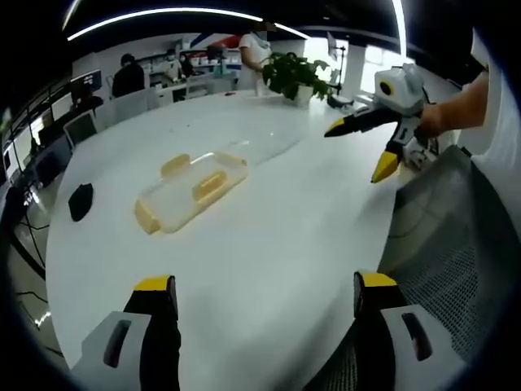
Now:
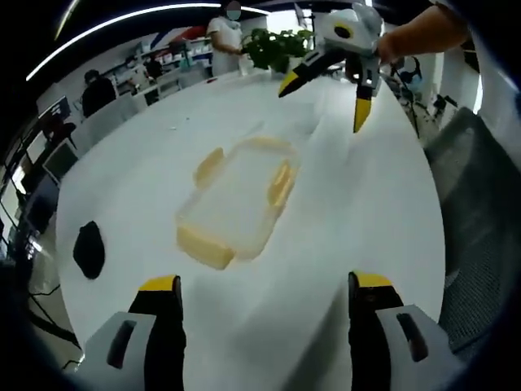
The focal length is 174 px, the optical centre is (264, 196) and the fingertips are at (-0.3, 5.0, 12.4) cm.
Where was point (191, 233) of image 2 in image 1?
[142, 205]
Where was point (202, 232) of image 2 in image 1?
[151, 209]
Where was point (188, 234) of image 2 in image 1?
[140, 205]
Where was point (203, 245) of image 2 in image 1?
[144, 214]
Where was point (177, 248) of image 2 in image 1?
[132, 212]
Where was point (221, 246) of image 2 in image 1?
[152, 217]
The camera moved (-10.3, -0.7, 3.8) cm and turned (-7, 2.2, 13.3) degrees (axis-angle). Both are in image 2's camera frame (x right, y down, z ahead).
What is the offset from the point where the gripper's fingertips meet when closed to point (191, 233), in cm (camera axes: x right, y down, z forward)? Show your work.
Same point in image 1: (142, 205)
Lens distortion: too large to triangulate
Depth by eye ≈ 15.5 cm
Right of the camera ≈ -7.1 cm
Down from the camera ≈ 3.6 cm
Offset = (right, down, depth) - fingertips = (-7.1, 3.6, 15.5) - (-0.3, 5.0, 12.4) = (-6.8, -1.4, 3.1) cm
Between the fingers? no
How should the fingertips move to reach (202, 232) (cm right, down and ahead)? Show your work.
Same point in image 1: (151, 209)
Lens distortion: too large to triangulate
Depth by eye ≈ 17.4 cm
Right of the camera ≈ -6.6 cm
Down from the camera ≈ 3.9 cm
Offset = (right, down, depth) - fingertips = (-6.6, 3.9, 17.4) - (-0.3, 5.0, 12.4) = (-6.3, -1.1, 5.0) cm
Between the fingers? no
